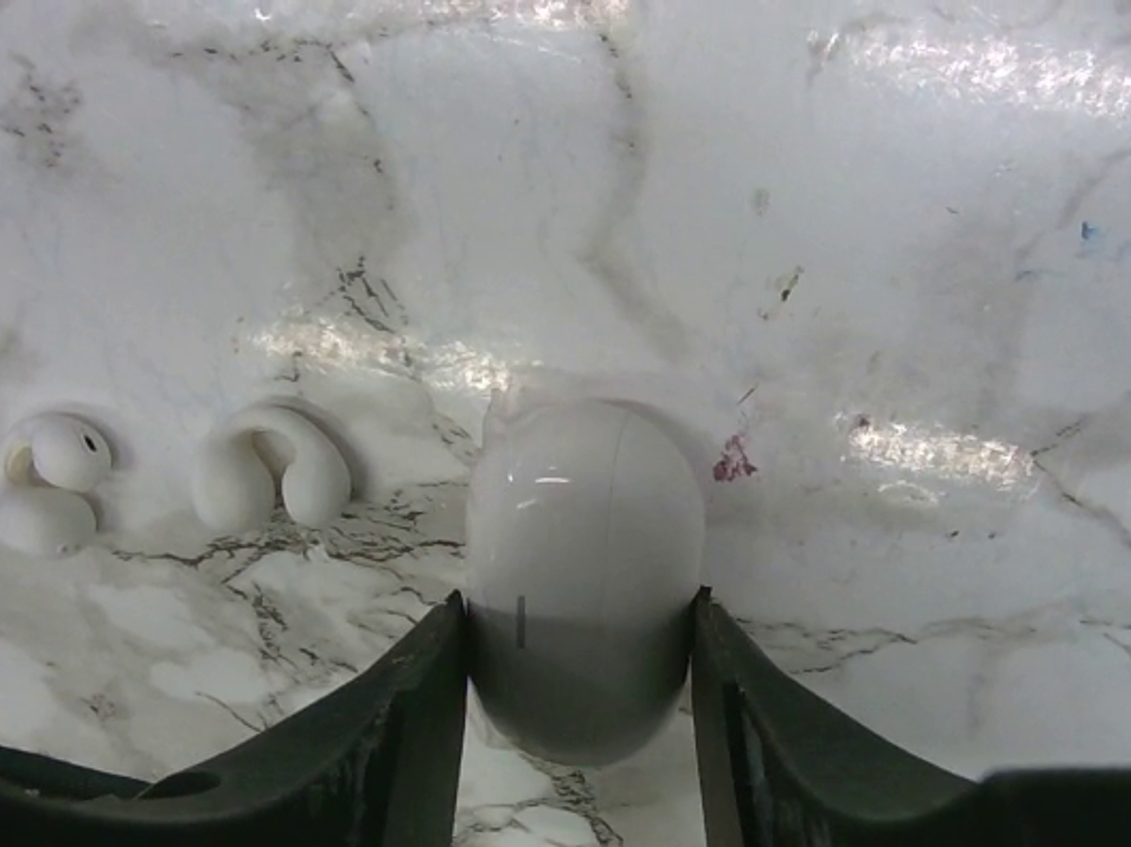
In reality, the white charging case at pixel (583, 500) is 1.5 inches wide.
In this image, the depth of the earbud at pixel (233, 481) is roughly 5.9 inches.
The estimated length of the white charging case at pixel (583, 500) is 2.5 inches.
